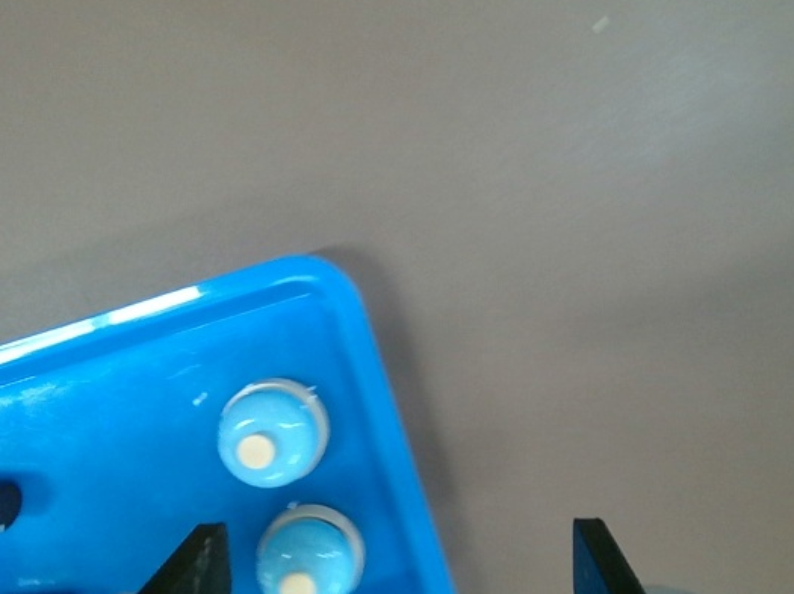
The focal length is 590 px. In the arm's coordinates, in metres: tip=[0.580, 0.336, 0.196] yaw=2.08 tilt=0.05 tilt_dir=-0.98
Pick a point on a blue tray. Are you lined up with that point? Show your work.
Blue tray: pixel (94, 410)
Where the gripper would land: (433, 377)
Gap right in the picture ≈ -0.212 m
Gap up in the picture ≈ -0.018 m
Picture right, in the arm's axes = (cos(yaw), sin(yaw)) = (cos(2.08), sin(2.08)) = (-0.487, 0.873)
Picture up, in the arm's axes = (-sin(yaw), cos(yaw)) = (-0.873, -0.487)
Move = gap right · picture right + gap up · picture up = -0.212 · (-0.487, 0.873) + (-0.018) · (-0.873, -0.487) = (0.119, -0.176) m
Goal = tip + move = (0.580, 0.336) + (0.119, -0.176) = (0.699, 0.160) m
Length of the move = √(0.119² + (-0.176)²) = 0.212 m
Lined up (within 0.02 m)? 0.212 ≥ 0.02, so no
